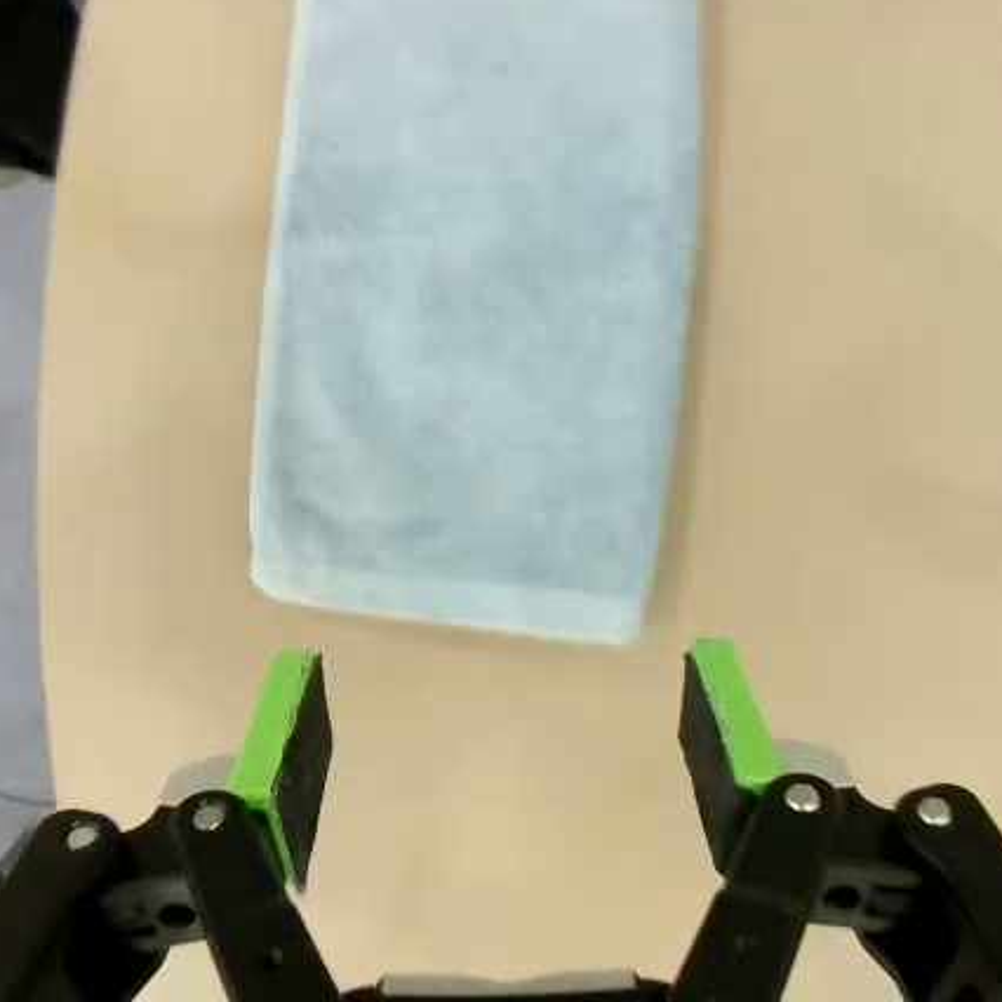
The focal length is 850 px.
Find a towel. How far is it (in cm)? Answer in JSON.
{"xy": [478, 295], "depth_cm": 34.5}
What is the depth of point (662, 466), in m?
0.343
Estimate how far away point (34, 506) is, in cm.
139.0
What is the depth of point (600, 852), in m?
0.364
